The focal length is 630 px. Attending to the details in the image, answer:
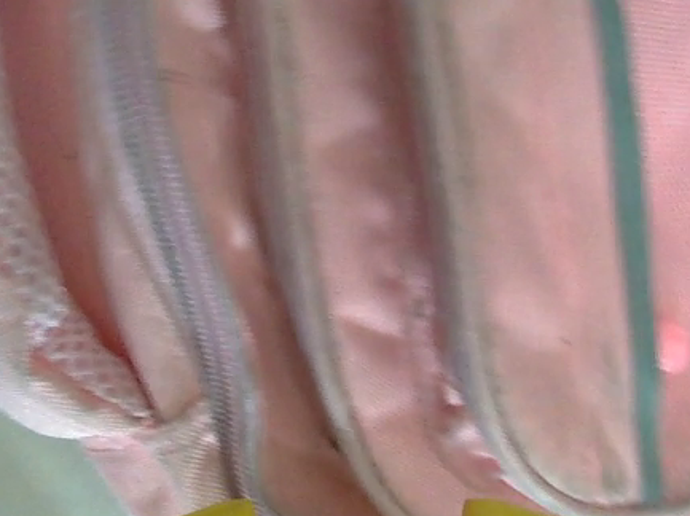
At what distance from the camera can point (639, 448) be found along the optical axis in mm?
154

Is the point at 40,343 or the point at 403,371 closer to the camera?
the point at 40,343

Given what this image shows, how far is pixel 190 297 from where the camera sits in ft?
0.40

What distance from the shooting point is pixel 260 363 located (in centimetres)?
13.8

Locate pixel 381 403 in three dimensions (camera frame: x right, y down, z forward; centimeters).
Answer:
(0.9, 3.4, 14.3)

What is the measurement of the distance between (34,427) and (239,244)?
56 millimetres

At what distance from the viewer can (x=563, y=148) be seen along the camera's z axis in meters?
0.15

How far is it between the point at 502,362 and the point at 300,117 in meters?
0.07

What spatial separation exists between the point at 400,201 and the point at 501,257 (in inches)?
1.01

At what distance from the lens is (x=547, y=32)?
15.1 centimetres

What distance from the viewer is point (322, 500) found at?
0.465 ft

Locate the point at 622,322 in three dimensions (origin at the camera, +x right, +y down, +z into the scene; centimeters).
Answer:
(6.9, 1.6, 15.4)

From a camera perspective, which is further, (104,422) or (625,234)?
(625,234)

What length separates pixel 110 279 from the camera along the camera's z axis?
12.0cm

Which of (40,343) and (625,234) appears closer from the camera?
(40,343)

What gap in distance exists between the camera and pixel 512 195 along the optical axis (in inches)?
5.59

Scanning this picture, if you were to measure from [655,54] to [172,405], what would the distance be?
15.0 cm

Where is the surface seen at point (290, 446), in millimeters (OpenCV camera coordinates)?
(-12, 43, 141)

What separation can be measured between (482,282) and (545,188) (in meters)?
0.03

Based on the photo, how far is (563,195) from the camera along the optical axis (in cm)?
14.9
